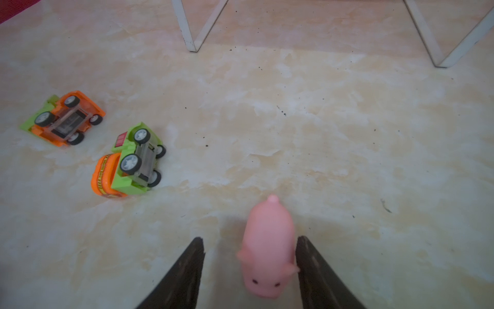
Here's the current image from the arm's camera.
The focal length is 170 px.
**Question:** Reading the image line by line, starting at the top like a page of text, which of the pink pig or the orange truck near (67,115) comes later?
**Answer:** the pink pig

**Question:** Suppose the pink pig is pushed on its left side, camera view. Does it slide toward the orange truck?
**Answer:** no

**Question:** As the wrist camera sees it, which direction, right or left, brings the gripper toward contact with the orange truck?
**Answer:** left

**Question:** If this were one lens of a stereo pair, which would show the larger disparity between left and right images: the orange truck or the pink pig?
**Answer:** the pink pig

